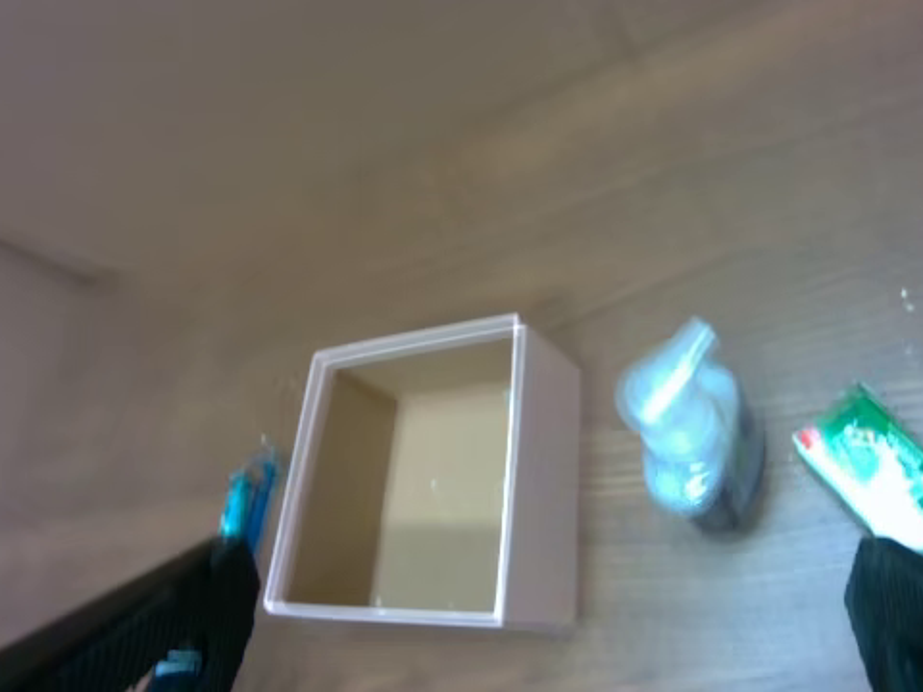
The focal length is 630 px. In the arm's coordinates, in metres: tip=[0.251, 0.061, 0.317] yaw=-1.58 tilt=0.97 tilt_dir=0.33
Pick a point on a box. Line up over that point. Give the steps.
Box: at (425, 539)
Spot straight below the gripper: (794, 629)
Gap right in the picture: about -0.272 m
Gap up in the picture: about 0.070 m
Picture right, in the arm's axes = (cos(yaw), sin(yaw)) = (cos(-1.58), sin(-1.58)) = (-0.009, -1.000)
Picture up, in the arm's axes = (-sin(yaw), cos(yaw)) = (1.000, -0.009)
Move = gap right * picture right + gap up * picture up = -0.272 * (-0.009, -1.000) + 0.070 * (1.000, -0.009) = (0.072, 0.271) m
New position = tip + move = (0.251, 0.061) + (0.072, 0.271) = (0.323, 0.332) m
Distance to move = sqrt(0.072^2 + 0.271^2) = 0.280 m
Lined up before moving (within 0.02 m)? 0.280 >= 0.02, so no
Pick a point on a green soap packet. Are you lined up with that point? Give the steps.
Green soap packet: at (918, 502)
Spot straight below the gripper: (794, 629)
Gap right in the picture: about 0.075 m
Gap up in the picture: about 0.061 m
Picture right, in the arm's axes = (cos(yaw), sin(yaw)) = (cos(-1.58), sin(-1.58)) = (-0.009, -1.000)
Picture up, in the arm's axes = (-sin(yaw), cos(yaw)) = (1.000, -0.009)
Move = gap right * picture right + gap up * picture up = 0.075 * (-0.009, -1.000) + 0.061 * (1.000, -0.009) = (0.060, -0.076) m
New position = tip + move = (0.251, 0.061) + (0.060, -0.076) = (0.311, -0.015) m
Distance to move = sqrt(0.060^2 + (-0.076)^2) = 0.097 m
Lined up (within 0.02 m)? 0.097 >= 0.02, so no
